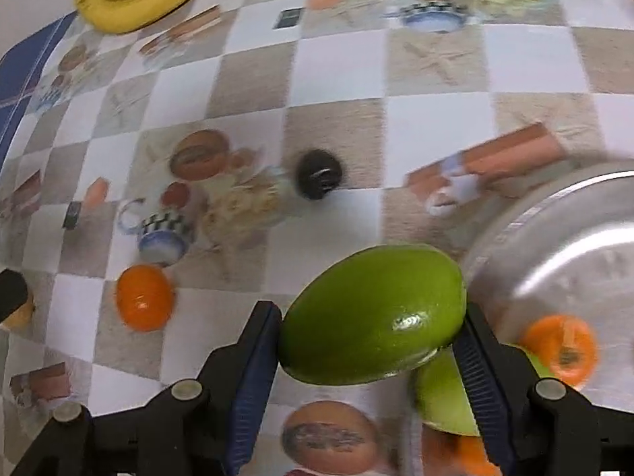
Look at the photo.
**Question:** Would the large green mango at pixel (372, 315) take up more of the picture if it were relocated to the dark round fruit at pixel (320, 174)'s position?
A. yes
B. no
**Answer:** B

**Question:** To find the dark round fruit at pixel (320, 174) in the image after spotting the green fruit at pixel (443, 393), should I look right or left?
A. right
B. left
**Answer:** B

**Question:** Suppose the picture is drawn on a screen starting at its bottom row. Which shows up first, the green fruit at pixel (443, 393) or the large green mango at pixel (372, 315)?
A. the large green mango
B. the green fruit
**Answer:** B

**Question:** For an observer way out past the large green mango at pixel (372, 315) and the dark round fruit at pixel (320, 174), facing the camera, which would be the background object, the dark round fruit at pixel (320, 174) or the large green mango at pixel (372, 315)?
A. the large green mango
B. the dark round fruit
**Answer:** A

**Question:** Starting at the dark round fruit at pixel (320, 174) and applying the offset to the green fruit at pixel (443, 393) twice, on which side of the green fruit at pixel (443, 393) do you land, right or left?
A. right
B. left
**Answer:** A

